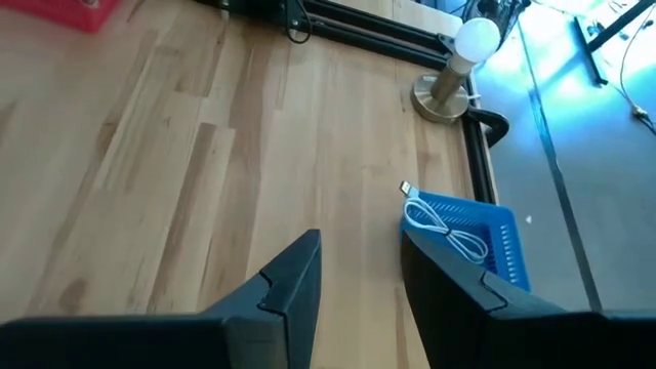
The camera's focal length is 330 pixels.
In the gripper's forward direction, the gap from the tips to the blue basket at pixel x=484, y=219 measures 0.315 metres.
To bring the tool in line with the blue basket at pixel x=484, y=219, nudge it right.
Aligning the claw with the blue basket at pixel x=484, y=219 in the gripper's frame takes 0.195 metres to the right and 0.150 metres down.
